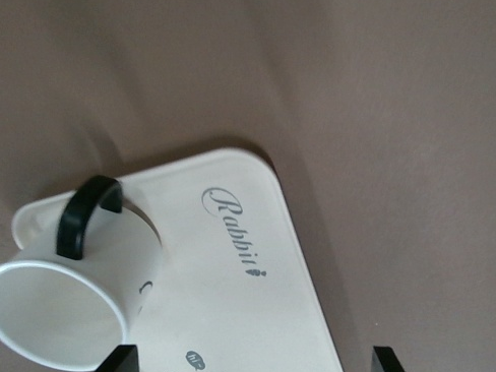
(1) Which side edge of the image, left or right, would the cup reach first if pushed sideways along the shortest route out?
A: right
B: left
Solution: B
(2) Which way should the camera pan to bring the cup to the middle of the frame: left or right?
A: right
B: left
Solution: B
